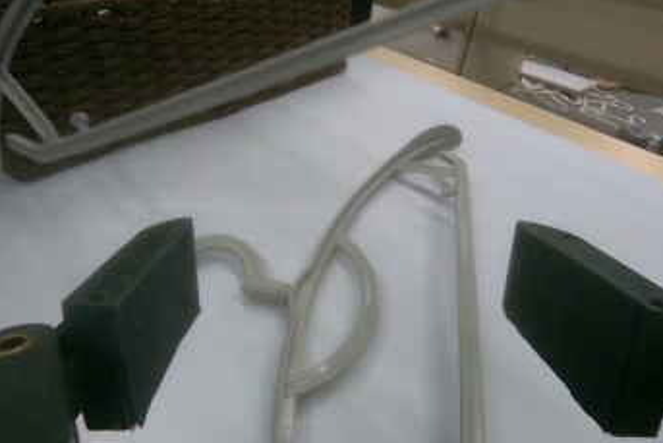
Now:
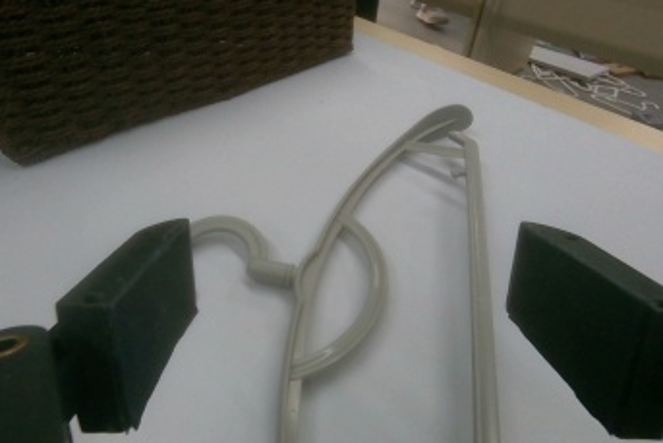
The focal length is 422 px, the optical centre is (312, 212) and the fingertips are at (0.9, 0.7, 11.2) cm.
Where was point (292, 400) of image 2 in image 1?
[286, 417]
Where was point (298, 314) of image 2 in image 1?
[292, 331]
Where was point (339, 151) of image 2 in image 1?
[332, 170]
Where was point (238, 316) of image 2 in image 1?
[234, 333]
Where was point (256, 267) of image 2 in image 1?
[251, 286]
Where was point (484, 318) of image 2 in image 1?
[471, 335]
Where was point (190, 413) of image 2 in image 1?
[188, 429]
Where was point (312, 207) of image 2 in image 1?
[306, 226]
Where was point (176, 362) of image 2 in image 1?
[174, 380]
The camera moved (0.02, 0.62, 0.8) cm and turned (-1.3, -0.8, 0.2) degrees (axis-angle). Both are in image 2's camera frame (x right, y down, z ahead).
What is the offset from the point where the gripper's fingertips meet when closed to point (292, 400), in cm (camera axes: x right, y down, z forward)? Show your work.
In image 1: (286, 417)
Lens distortion: small
Corrected for the turn = (286, 417) rotated by (1.3, 0.8, -0.2) degrees = (293, 405)
Shift in y = 405 − 400 = 5 px, too small to triangulate
Depth ≈ 19.3 cm
Right of the camera = (x − centre x) × depth / focal length = (292 − 312) × 19.3 / 422 = -0.9 cm
Down from the camera = (y − centre y) × depth / focal length = (400 − 212) × 19.3 / 422 = 8.6 cm
Offset = (right, down, depth) − fingertips = (-0.9, 8.6, 19.3) − (0.9, 0.7, 11.2) = (-1.8, 7.9, 8.1) cm
Between the fingers? no
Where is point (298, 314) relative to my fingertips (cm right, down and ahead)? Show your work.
In image 1: (292, 331)
Lens distortion: small
Corrected for the turn = (292, 331) rotated by (1.3, 0.8, -0.2) degrees = (298, 321)
Shift in y = 321 − 314 = 7 px, too small to triangulate
Depth ≈ 22.4 cm
Right of the camera = (x − centre x) × depth / focal length = (298 − 312) × 22.4 / 422 = -0.7 cm
Down from the camera = (y − centre y) × depth / focal length = (314 − 212) × 22.4 / 422 = 5.4 cm
Offset = (right, down, depth) − fingertips = (-0.7, 5.4, 22.4) − (0.9, 0.7, 11.2) = (-1.6, 4.7, 11.2) cm
Between the fingers? no
